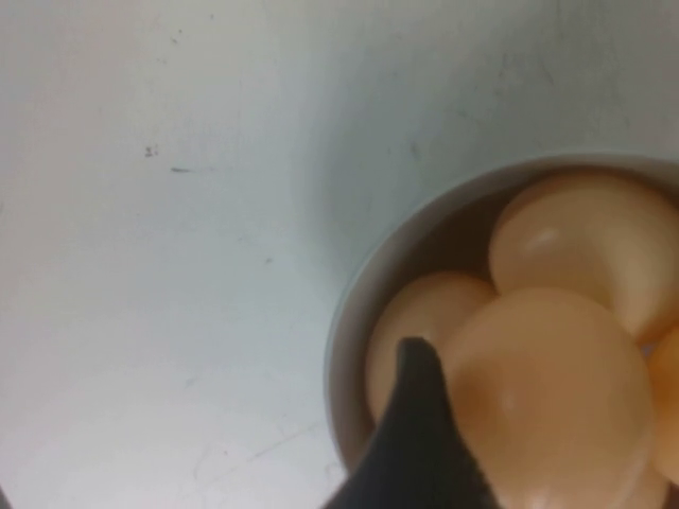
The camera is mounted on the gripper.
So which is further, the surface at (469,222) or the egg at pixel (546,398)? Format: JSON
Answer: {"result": "surface at (469,222)"}
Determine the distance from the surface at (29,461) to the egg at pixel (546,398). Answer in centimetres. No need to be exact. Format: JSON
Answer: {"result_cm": 21}
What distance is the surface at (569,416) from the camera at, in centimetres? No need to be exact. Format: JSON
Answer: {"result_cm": 12}
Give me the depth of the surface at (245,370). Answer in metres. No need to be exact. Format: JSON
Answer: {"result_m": 0.22}
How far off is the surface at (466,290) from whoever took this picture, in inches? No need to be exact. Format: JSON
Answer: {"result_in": 6}
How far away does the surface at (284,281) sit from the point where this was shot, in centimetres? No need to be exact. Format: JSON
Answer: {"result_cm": 21}
